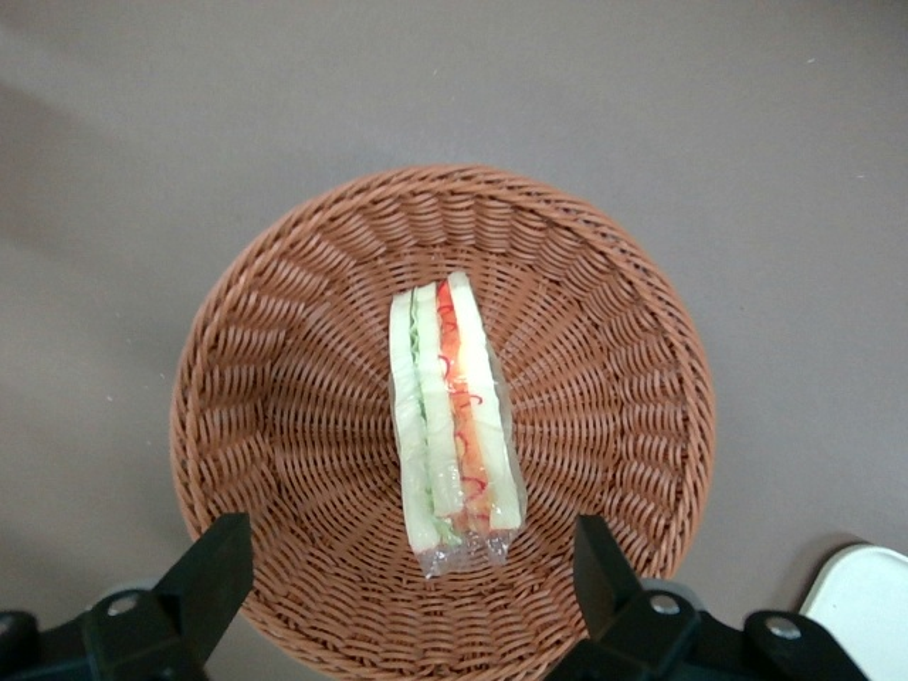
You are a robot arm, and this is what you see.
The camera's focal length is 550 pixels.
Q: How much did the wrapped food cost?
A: The photo can't show what it cost.
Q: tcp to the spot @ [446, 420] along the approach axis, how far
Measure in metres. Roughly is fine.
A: The spot @ [446, 420]: 0.09 m.
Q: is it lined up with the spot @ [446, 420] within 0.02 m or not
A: Yes
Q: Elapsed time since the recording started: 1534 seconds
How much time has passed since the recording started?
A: 1534 seconds have passed since the recording started.
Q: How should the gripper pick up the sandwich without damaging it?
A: Grip it gently across its sides with light force, since it is soft and could easily be squashed.
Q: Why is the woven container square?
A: The woven container is actually round, not square.
